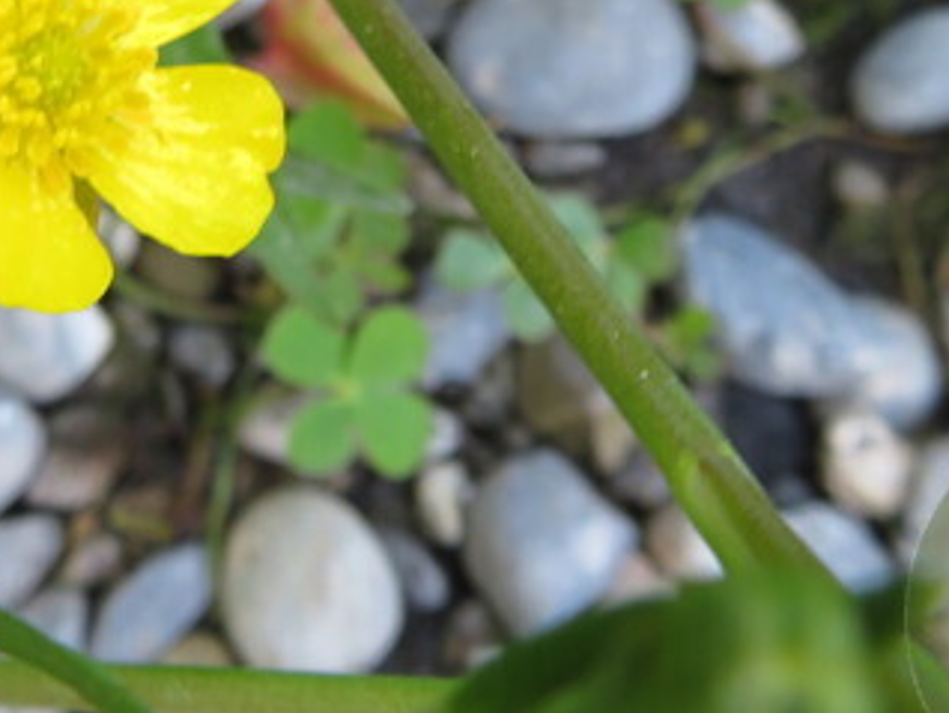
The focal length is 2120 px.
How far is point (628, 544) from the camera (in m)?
0.129
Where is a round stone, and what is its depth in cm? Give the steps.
Location: (574, 52)
Edges: (449, 49), (693, 52)
Size in the image = sqrt((693 - 449)**2 + (52 - 49)**2) = 244 px
Physical size ~ 1.6 cm
Depth = focal length * physical size / size in the image = 2120 * 1.6 / 244 = 13.9 cm
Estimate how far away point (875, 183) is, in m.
0.141
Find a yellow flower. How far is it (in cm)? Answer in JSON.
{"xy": [55, 55], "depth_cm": 9.1}
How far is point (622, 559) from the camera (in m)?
0.129
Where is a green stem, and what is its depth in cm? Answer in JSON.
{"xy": [502, 189], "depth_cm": 8.7}
